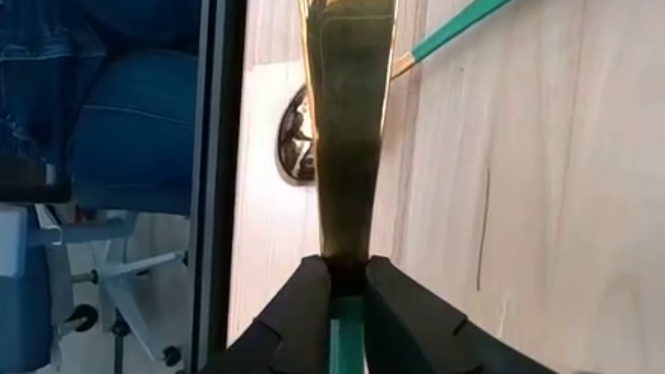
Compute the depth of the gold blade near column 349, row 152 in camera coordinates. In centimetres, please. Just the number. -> 9.2
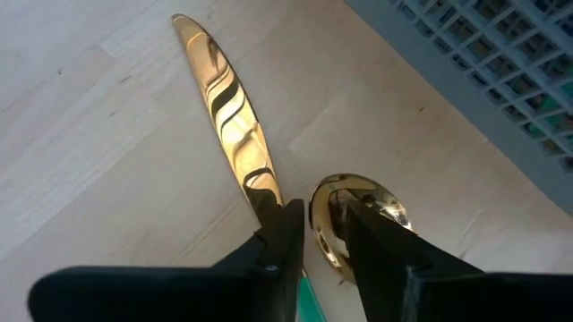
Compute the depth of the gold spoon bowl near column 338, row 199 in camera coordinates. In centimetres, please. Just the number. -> 12.6
